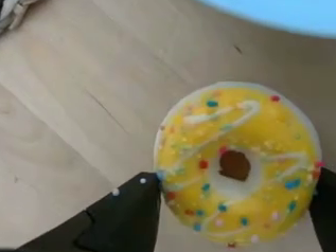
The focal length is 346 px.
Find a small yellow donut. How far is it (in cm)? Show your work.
Position in the image: (238, 162)
Edge pixels: (177, 103), (295, 221)
Size in the image = √((295 - 177)² + (221 - 103)²) = 167 px
Physical size ≈ 4.5 cm
Depth = focal length · physical size / size in the image = 346 · 4.5 / 167 = 9.3 cm
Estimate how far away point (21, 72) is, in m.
0.116
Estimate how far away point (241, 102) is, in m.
0.089
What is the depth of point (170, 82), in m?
0.102
